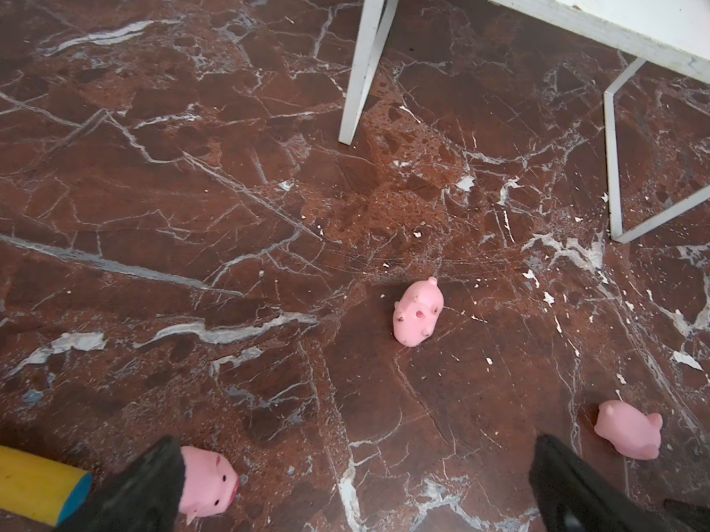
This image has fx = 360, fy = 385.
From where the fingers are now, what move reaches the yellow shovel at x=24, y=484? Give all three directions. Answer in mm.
177 mm to the left, 101 mm down, 60 mm forward
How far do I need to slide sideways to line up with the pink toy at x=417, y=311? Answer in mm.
47 mm to the right
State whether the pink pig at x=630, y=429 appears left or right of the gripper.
right
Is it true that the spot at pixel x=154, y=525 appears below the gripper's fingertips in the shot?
yep
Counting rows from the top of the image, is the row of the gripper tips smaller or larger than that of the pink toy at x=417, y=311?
larger
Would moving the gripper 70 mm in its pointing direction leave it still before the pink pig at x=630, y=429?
yep
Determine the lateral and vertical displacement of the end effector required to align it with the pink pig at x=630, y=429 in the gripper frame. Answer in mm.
200 mm to the right, 135 mm down
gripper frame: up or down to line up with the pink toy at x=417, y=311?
down
